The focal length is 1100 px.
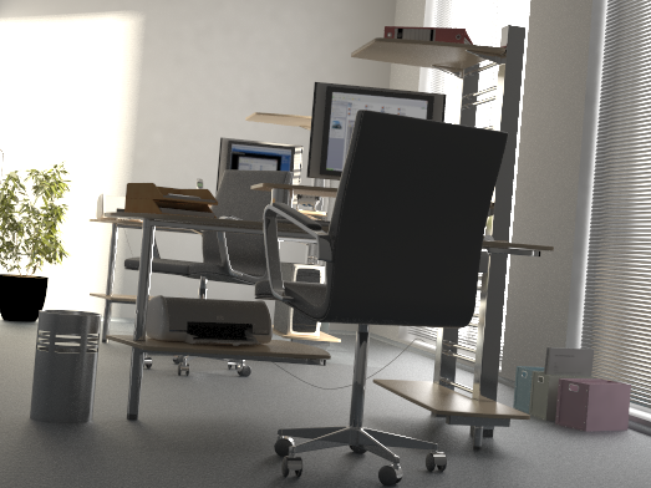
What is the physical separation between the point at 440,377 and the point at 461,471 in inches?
45.8

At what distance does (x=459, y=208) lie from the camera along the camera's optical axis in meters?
3.22

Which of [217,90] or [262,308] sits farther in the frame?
[217,90]

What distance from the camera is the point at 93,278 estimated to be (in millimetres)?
8393

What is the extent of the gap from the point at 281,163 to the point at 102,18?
2.26m

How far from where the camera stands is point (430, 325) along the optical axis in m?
3.27

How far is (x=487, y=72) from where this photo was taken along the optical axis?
6.97 metres

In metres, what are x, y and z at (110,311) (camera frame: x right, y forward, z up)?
(-1.28, 6.72, -0.40)

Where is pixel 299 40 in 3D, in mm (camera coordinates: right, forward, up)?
(-202, 8711, 1601)

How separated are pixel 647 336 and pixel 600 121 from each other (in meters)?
1.18

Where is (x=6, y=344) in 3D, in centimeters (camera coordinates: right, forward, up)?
(-174, 623, -55)

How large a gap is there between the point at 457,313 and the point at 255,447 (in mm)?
839

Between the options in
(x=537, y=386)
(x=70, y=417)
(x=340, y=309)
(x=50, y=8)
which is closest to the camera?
(x=340, y=309)

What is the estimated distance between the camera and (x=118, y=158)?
842 centimetres

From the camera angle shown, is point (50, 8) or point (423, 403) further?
point (50, 8)

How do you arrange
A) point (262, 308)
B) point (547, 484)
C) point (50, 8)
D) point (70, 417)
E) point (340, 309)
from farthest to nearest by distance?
point (50, 8) > point (262, 308) > point (70, 417) > point (547, 484) > point (340, 309)

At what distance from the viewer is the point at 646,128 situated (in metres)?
4.89

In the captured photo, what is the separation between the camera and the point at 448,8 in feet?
25.6

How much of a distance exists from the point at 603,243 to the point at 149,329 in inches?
89.8

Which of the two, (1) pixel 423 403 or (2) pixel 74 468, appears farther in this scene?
(1) pixel 423 403

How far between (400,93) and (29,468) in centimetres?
204

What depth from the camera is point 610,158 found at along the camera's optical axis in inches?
205

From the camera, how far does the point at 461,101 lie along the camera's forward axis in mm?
4594
